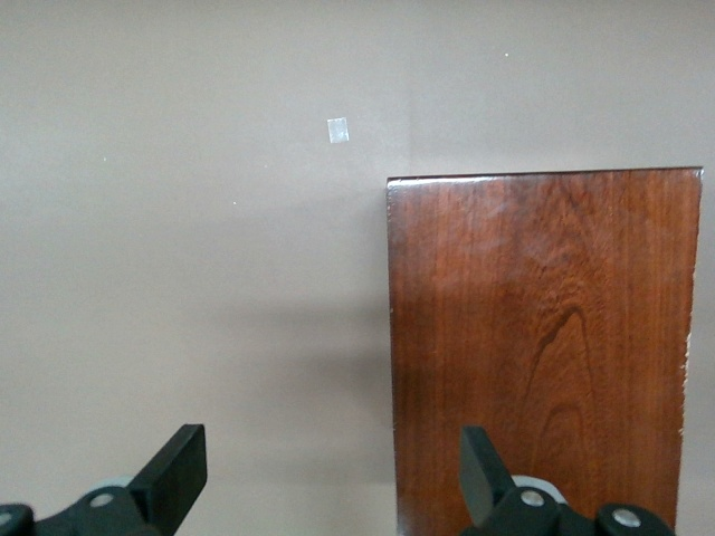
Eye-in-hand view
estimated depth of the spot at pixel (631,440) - 38.3cm
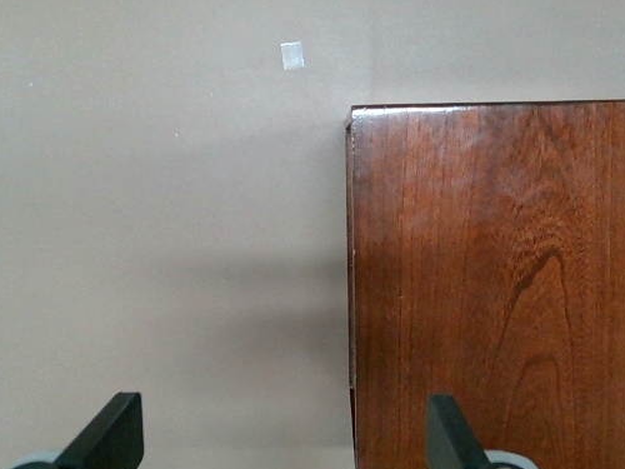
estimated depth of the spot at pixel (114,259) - 60.5cm
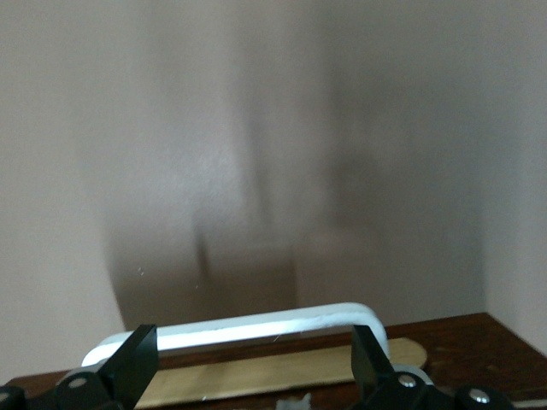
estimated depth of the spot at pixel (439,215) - 30.5cm
